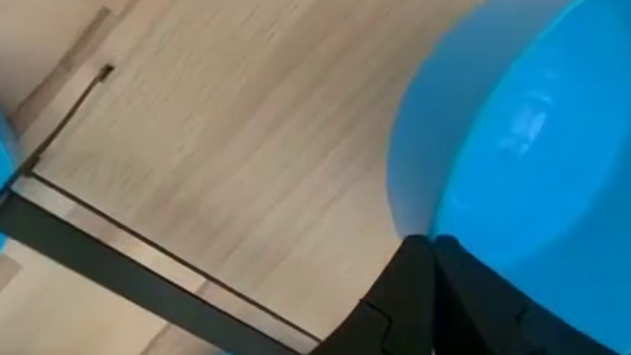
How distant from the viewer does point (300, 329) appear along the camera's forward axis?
0.21 metres

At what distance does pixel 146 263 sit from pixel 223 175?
0.04 meters

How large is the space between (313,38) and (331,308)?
0.340 feet

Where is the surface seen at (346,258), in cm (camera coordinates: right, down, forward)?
(1.2, 3.1, 20.0)

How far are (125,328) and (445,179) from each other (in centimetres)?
31.8

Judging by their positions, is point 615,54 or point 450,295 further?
point 615,54

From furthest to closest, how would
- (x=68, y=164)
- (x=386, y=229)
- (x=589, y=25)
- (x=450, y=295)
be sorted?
(x=386, y=229)
(x=68, y=164)
(x=589, y=25)
(x=450, y=295)

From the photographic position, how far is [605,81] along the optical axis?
15.6 centimetres

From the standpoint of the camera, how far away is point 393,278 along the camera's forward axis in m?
0.08

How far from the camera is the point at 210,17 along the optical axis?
0.527ft

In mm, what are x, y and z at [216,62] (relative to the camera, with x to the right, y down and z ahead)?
(-30, -35, 166)

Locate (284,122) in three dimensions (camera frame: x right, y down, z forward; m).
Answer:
(-0.010, -0.018, 0.177)

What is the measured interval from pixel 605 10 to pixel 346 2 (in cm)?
7.8

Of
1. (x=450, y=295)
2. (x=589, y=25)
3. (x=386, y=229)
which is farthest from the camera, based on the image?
(x=386, y=229)

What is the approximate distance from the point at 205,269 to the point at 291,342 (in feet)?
0.15

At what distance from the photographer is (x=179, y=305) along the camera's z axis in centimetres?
15.9

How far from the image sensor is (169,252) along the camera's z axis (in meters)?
0.19

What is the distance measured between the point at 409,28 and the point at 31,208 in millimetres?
121

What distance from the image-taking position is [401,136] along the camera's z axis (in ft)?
0.43

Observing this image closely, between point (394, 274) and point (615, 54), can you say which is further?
point (615, 54)

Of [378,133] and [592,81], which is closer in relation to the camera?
[592,81]

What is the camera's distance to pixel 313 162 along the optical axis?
18.4cm

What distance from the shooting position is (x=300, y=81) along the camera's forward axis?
0.568ft
